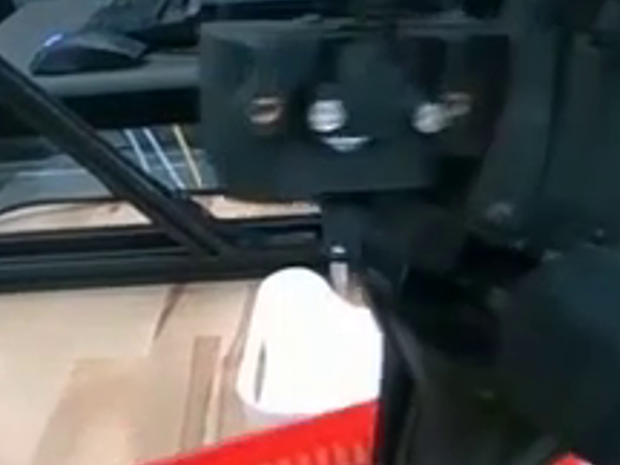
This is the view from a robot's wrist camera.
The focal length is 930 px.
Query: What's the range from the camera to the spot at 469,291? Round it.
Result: The camera is 7 in from the spot at 469,291.
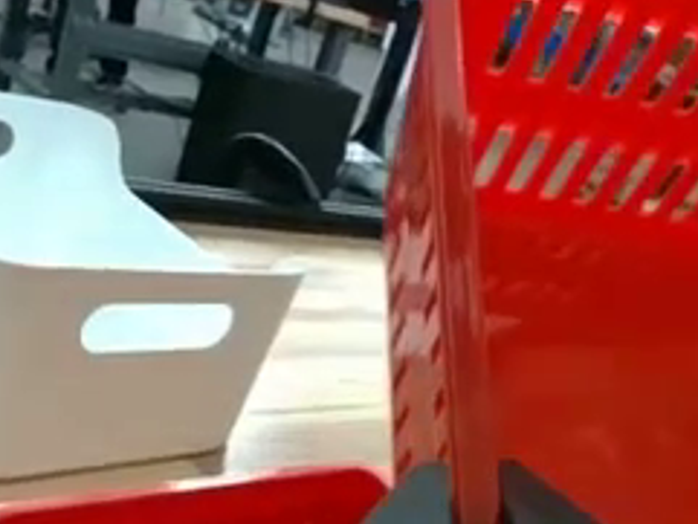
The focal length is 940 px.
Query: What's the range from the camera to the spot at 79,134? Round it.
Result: The camera is 19 in from the spot at 79,134.
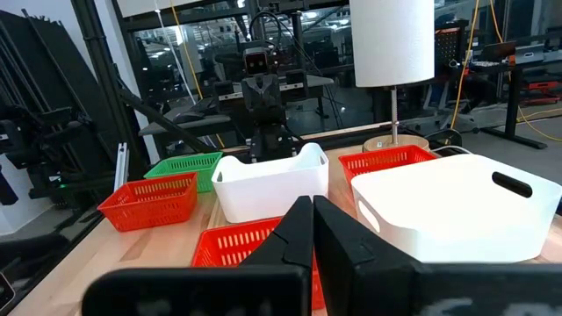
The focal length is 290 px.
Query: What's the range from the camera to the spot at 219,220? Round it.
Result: The camera is 20 in from the spot at 219,220.
